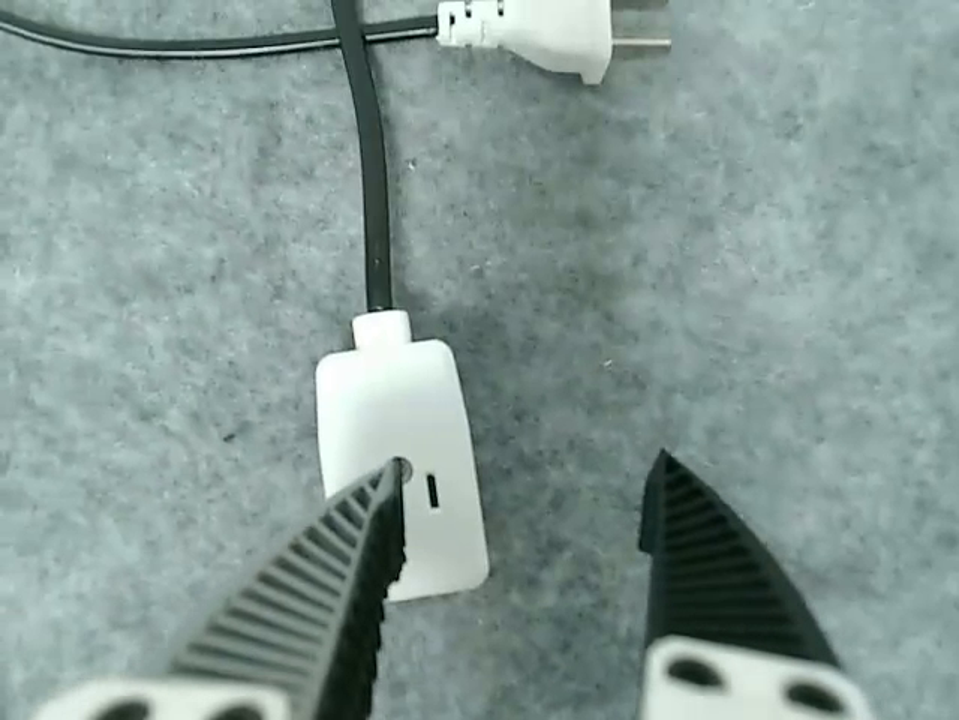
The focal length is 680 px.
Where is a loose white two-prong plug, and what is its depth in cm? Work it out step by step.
Location: (532, 30)
Endpoints: (439, 42), (669, 42)
Span in pixels = 669 - 439 = 230 px
Physical span ~ 5.5 cm
Distance = focal length * physical span / span in pixels = 680 * 5.5 / 230 = 16.3 cm
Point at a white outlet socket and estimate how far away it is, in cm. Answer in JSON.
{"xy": [406, 435], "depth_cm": 13.4}
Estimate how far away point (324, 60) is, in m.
0.159
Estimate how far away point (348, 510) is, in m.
0.107
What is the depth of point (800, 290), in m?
0.160
